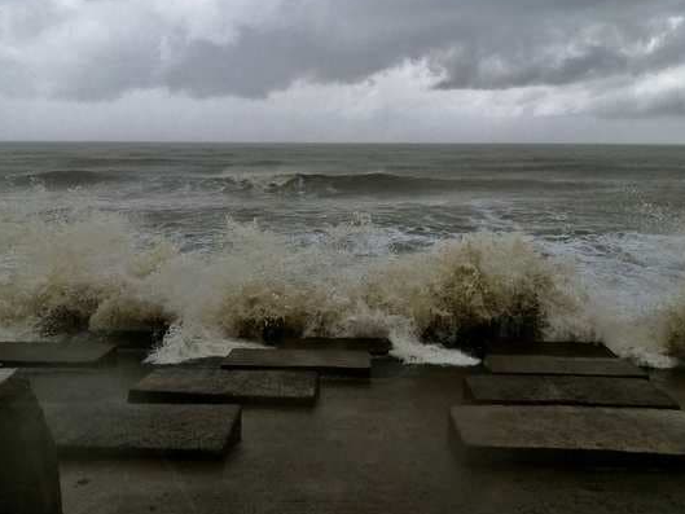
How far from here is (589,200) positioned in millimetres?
18589

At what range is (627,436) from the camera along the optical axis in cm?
277

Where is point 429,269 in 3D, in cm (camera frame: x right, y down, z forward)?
(83, 12, 566)

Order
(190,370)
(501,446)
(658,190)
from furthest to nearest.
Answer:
(658,190) > (190,370) > (501,446)

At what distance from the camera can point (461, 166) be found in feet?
120

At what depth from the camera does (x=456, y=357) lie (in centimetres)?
457

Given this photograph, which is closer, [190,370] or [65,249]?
[190,370]

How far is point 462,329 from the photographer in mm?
5155

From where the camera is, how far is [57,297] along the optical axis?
18.2ft

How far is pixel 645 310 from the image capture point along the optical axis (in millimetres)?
5673

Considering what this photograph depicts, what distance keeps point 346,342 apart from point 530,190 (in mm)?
19102

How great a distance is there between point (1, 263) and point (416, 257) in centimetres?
439

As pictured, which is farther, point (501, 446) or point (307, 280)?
point (307, 280)

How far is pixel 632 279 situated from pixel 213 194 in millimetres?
15307

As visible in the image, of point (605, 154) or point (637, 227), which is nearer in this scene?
point (637, 227)

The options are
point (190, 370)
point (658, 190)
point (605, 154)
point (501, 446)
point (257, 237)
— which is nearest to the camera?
point (501, 446)

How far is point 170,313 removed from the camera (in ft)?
17.4

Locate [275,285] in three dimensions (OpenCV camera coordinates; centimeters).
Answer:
(-61, 26, 536)

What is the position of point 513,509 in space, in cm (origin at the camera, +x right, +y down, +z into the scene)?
(68, 100, 237)

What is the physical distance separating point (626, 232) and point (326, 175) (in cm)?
1759

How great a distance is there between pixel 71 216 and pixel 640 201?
662 inches

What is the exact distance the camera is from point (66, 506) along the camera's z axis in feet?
7.75

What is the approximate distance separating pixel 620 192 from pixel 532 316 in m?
18.8
